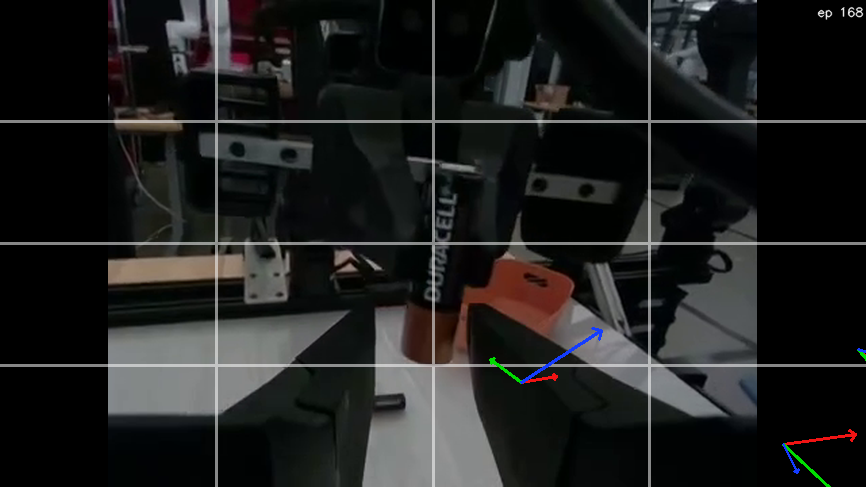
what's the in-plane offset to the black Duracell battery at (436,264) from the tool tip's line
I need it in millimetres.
3 millimeters right / 17 millimeters up
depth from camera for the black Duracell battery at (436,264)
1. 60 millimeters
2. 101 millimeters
2.
